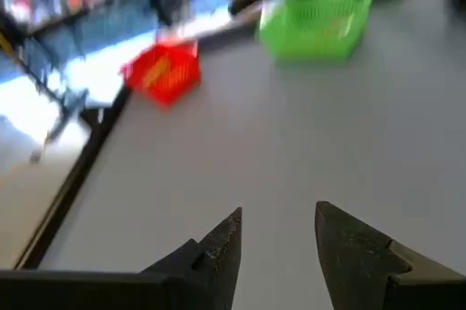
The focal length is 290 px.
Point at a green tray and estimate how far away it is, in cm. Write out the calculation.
Location: (303, 35)
Endpoints: (260, 29), (364, 29)
Span in pixels = 364 - 260 = 104 px
Real span ≈ 15.7 cm
Depth = focal length · real span / span in pixels = 290 · 15.7 / 104 = 43.8 cm
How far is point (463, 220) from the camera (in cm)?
23.8
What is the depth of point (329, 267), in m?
0.089
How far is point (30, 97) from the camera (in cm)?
312.8
